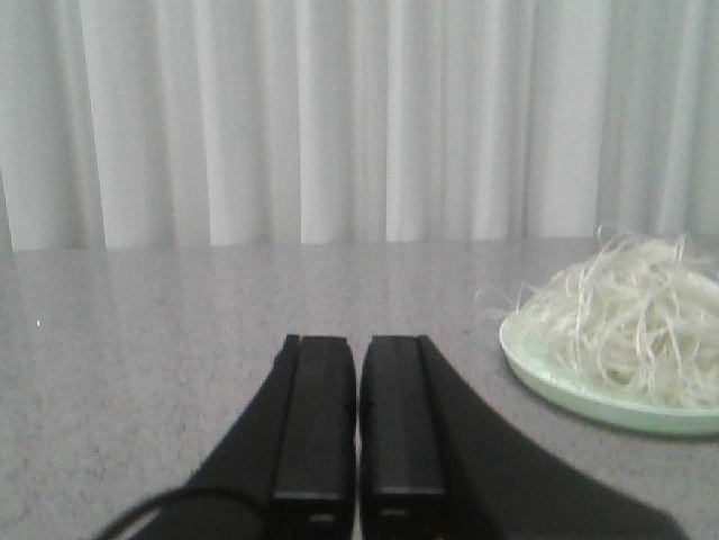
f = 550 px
> What's the 3D distance point (54, 47) to point (592, 151)?
76.6cm
> How far is point (260, 325) to point (148, 422)?
16.3cm
> Is point (439, 512) in excess of 5cm from the lens?
yes
> Is the separation between point (592, 151) and the camera under 34cm?
no
> Which is closer to the camera if you compare point (260, 325) and point (32, 192)?
point (260, 325)
> I'd like the distance from the camera to point (567, 66).
76.7cm
> Where along the depth axis is point (148, 422), counting from the camera?
35.5cm
